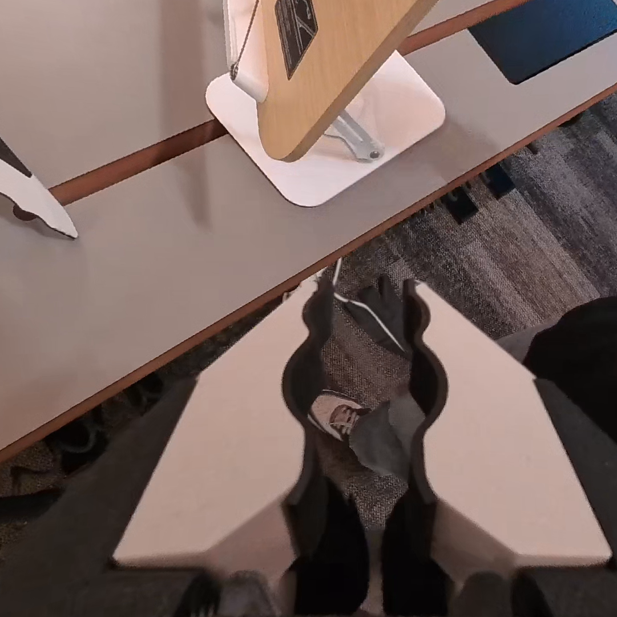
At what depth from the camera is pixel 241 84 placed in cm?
35.0

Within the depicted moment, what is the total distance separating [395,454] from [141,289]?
2.254ft

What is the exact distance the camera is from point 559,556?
0.057 metres

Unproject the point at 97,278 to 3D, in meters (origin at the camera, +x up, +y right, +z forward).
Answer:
(0.023, -0.175, 0.428)

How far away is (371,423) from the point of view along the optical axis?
1018 mm

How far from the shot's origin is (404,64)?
1.771 feet

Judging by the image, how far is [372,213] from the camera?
479 mm

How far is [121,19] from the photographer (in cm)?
51.5

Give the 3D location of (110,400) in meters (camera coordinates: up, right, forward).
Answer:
(-0.221, -0.446, 1.137)

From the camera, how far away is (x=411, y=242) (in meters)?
1.378

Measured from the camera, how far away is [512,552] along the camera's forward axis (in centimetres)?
5.8

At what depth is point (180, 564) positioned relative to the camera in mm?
64

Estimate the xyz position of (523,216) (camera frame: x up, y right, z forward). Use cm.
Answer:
(30.2, 72.3, 145.7)
